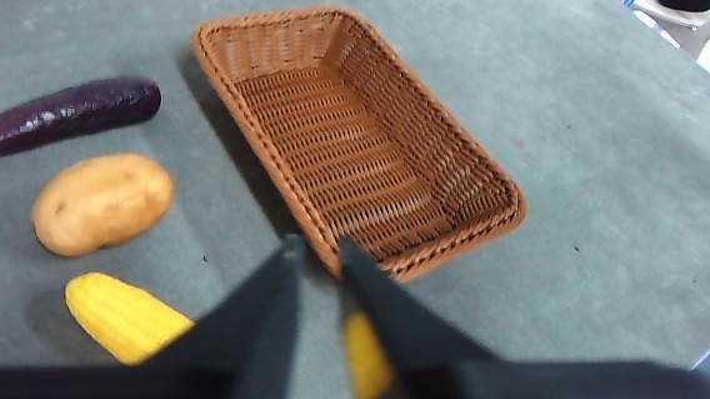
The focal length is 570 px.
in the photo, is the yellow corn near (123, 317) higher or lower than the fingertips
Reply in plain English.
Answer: The yellow corn near (123, 317) is lower in the photo.
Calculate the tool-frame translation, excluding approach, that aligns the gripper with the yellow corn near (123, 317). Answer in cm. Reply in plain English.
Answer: The in-plane displacement from the gripper axis to the yellow corn near (123, 317) amounts to 11.7 cm left and 14.7 cm down.
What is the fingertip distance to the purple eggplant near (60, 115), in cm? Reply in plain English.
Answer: The gap from the gripper tips to the purple eggplant near (60, 115) is around 37.2 cm.
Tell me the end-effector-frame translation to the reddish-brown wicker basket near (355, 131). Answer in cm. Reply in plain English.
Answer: Using the gripper's own axes, the move from the fingertips to the reddish-brown wicker basket near (355, 131) is 3.5 cm right, 11.5 cm down and 40.8 cm forward.
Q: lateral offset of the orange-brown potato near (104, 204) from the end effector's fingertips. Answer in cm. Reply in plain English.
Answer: The lateral offset of the orange-brown potato near (104, 204) from the gripper fingertips is 14.2 cm left.
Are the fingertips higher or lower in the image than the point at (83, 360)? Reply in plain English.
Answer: In the image, the fingertips appear higher than the point at (83, 360).
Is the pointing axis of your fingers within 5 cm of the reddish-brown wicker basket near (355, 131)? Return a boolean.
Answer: false
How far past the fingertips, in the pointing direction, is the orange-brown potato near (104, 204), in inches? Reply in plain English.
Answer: The remaining forward travel before the fingers are even with the orange-brown potato near (104, 204) is 8.7 in.
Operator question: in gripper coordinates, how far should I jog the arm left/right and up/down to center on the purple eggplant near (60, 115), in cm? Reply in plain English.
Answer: The in-plane displacement from the gripper axis to the purple eggplant near (60, 115) amounts to 20.1 cm left and 6.6 cm down.
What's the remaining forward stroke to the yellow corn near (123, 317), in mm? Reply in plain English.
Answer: To be level with the yellow corn near (123, 317), the gripper must still advance 168 mm.
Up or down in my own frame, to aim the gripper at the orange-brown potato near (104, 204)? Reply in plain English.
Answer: To aim directly at the orange-brown potato near (104, 204), the end effector must shift, in its own frame, down.
